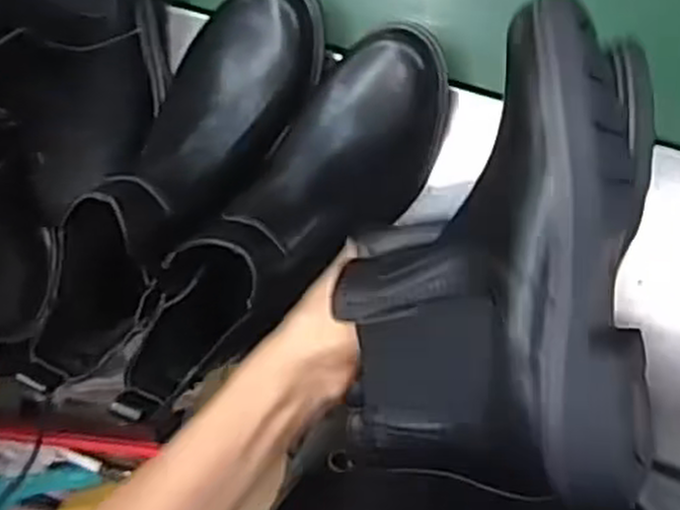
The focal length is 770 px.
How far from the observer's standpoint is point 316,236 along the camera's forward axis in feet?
1.618

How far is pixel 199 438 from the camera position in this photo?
1.407 ft

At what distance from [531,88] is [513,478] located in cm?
17.8

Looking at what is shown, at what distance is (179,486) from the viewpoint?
0.419 m

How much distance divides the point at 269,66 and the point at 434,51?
0.374ft

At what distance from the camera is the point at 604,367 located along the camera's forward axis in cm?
31.8

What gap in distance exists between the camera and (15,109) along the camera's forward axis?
55.9 centimetres

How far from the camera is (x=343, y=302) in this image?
407 millimetres

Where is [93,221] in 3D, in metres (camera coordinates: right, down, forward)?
(-0.131, -0.020, 0.461)

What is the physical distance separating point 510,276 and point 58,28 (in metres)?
0.368

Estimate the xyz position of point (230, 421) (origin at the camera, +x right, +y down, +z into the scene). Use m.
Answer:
(-0.053, 0.086, 0.431)

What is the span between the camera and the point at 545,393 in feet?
1.087

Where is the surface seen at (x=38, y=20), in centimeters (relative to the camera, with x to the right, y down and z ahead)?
(-18.9, -15.4, 53.7)

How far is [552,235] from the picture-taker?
0.327 meters

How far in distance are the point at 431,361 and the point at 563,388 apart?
7.3 centimetres

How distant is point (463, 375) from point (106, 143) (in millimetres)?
354

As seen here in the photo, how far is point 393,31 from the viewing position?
20.69 inches
